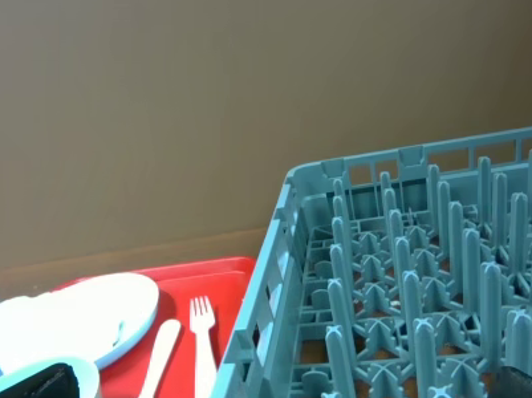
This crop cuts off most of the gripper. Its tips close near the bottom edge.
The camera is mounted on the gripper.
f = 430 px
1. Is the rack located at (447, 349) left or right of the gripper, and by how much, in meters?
0.13 m to the right
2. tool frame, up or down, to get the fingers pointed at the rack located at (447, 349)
down
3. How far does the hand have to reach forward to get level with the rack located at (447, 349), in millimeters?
about 192 mm
